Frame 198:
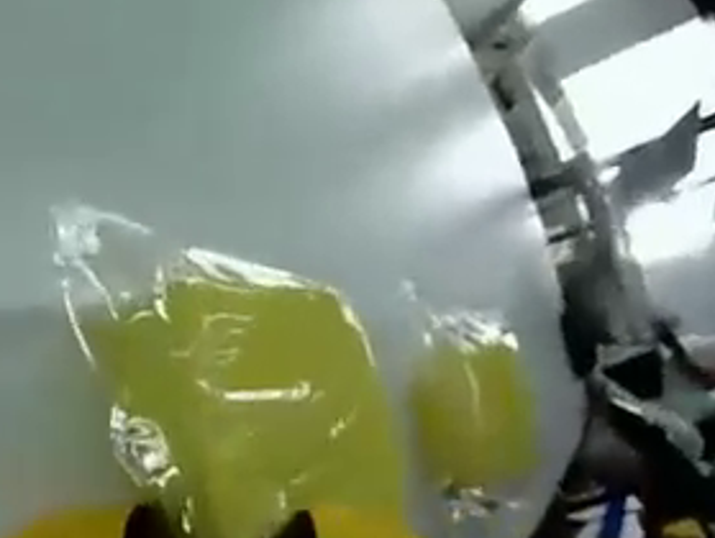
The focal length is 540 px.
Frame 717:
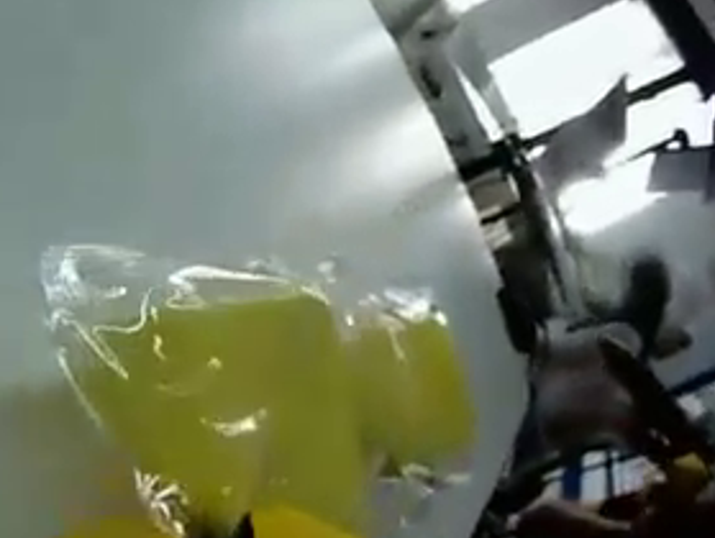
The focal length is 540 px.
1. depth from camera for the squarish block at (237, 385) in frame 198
approx. 11cm
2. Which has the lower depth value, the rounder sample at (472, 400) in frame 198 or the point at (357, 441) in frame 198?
the point at (357, 441) in frame 198
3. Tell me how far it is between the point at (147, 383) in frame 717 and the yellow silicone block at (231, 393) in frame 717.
approx. 2cm
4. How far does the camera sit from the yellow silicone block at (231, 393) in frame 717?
approx. 11cm
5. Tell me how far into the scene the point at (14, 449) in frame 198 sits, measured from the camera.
approx. 10cm
